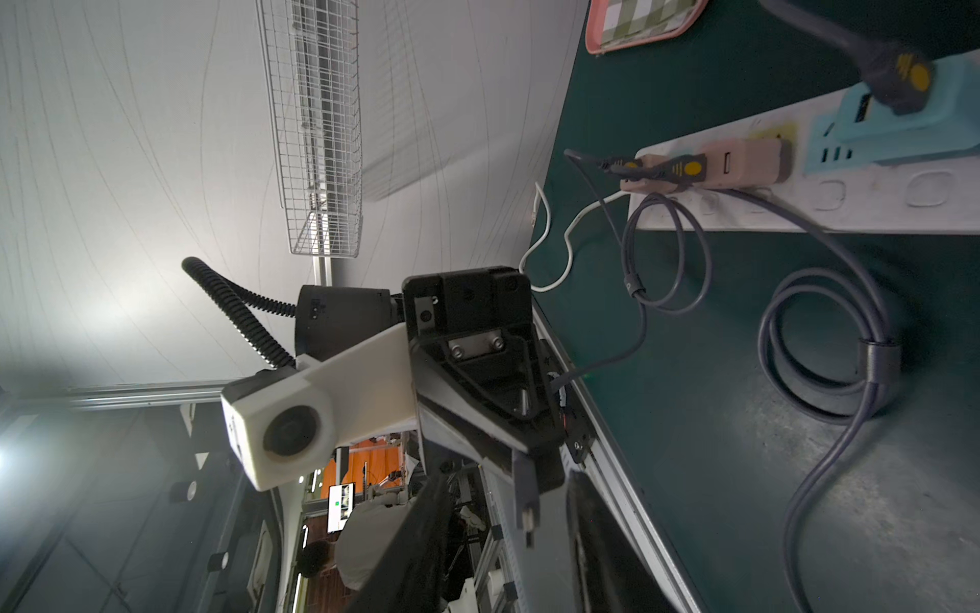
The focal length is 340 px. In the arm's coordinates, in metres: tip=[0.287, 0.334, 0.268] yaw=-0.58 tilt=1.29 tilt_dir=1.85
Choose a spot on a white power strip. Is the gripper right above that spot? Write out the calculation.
White power strip: pixel (910, 198)
Spot straight below the gripper: (952, 441)
Offset right in the image ≈ 0.016 m, after correcting for the viewing angle (in raw pixels, the point is left of the landing spot)
Offset up in the image ≈ 0.117 m
Image right, in the arm's axes = (cos(yaw), sin(yaw)) = (cos(-0.58), sin(-0.58)) = (0.836, -0.548)
Image up, in the arm's axes = (-sin(yaw), cos(yaw)) = (0.548, 0.836)
Move = offset right · image right + offset up · image up = 0.016 · (0.836, -0.548) + 0.117 · (0.548, 0.836) = (0.077, 0.089) m
Goal = tip + move = (0.287, 0.334) + (0.077, 0.089) = (0.364, 0.423) m
Distance to move = √(0.077² + 0.089²) = 0.118 m
Lined up (within 0.02 m)? 0.118 ≥ 0.02, so no
